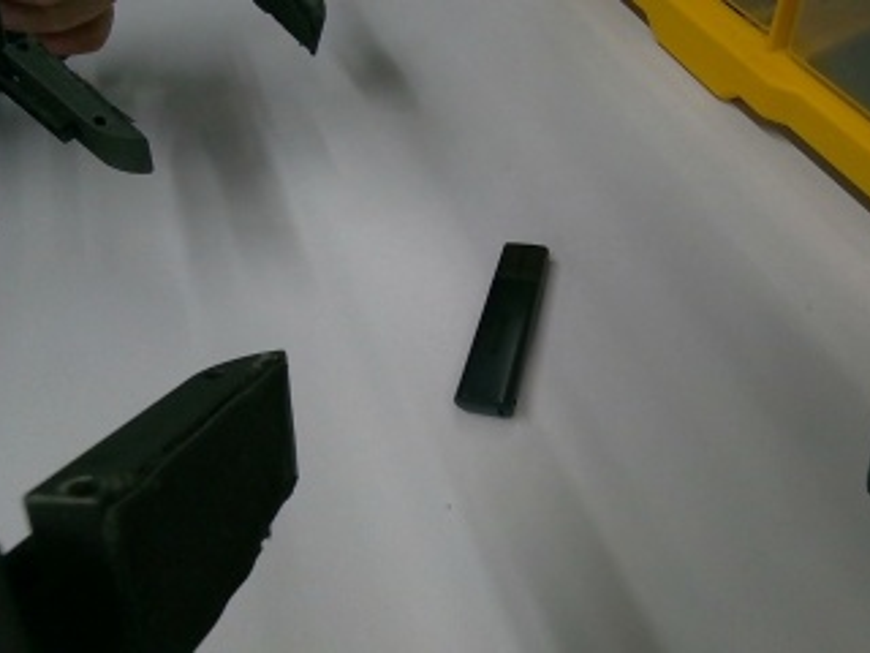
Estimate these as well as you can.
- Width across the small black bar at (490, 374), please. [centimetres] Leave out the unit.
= 1.7
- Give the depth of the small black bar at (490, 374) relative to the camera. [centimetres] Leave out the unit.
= 18.0
